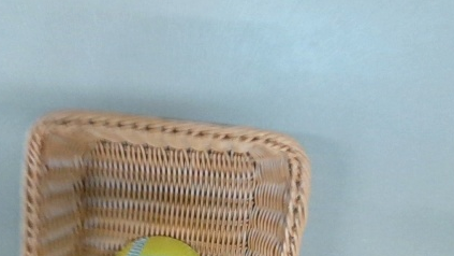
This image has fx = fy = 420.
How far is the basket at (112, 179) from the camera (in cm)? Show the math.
Real span ≈ 24.6 cm
Edges: (23, 250), (297, 255)
Span in the image = √((297 - 23)² + (255 - 250)²) = 274 px
Distance from the camera = focal length × real span / span in the image = 420 × 24.6 / 274 = 37.7 cm
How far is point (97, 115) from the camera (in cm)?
36.6
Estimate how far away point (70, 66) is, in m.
0.40
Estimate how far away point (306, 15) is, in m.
0.39
